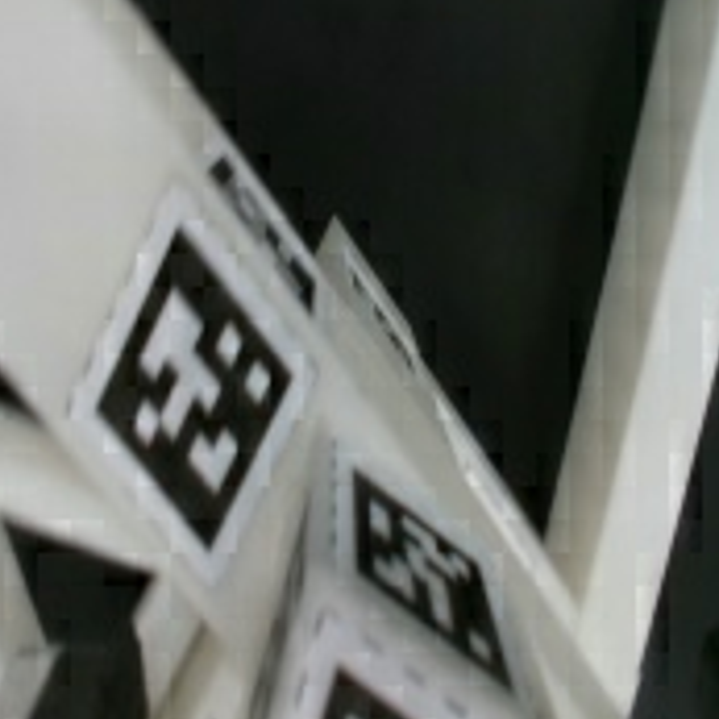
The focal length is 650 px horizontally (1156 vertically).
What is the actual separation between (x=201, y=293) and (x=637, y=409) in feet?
0.436

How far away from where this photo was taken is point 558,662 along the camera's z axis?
11.4 centimetres

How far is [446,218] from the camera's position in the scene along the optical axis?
19.3cm

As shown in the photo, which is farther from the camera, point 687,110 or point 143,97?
point 687,110

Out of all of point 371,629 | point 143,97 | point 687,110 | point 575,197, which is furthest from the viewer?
point 575,197

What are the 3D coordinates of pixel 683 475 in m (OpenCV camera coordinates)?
(0.091, 0.018, 0.182)

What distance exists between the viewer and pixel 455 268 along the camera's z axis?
195 mm

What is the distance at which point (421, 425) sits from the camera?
118mm

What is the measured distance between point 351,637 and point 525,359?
14.7cm

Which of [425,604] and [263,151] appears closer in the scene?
[425,604]

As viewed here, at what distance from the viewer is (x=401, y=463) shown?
96 mm

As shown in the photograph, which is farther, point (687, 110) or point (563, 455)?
point (563, 455)

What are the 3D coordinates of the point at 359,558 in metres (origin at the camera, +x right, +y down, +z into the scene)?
(0.000, 0.012, 0.072)

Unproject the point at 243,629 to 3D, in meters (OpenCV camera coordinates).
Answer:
(-0.017, 0.023, 0.098)

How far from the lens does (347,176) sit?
18.9 cm

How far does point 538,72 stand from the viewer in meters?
0.189

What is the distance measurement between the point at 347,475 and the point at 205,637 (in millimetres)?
32

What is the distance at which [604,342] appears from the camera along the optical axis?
196mm

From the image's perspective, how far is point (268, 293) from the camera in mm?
91

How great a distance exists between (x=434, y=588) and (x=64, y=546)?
157 millimetres

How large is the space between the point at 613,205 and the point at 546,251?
22 mm

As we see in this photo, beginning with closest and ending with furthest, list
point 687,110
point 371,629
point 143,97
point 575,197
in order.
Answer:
point 371,629 → point 143,97 → point 687,110 → point 575,197

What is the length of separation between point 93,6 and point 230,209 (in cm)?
2.2
